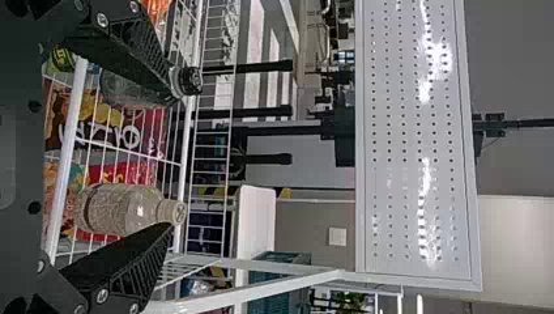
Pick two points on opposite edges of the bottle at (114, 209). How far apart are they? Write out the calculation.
Physical size ≈ 12.0 cm
Endpoints: (75, 208), (186, 213)
Apparent size = √((186 − 75)² + (213 − 208)²) = 111 px
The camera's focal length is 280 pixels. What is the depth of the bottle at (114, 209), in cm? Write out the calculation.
Depth = focal length × physical size ÷ apparent size = 280 × 12.0 ÷ 111 = 30.3 cm
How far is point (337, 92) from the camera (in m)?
8.42
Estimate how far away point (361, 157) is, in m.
0.50
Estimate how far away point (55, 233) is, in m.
0.29
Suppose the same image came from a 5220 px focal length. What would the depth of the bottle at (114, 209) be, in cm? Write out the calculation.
Depth = focal length × physical size ÷ apparent size = 5220 × 12.0 ÷ 111 = 564.3 cm
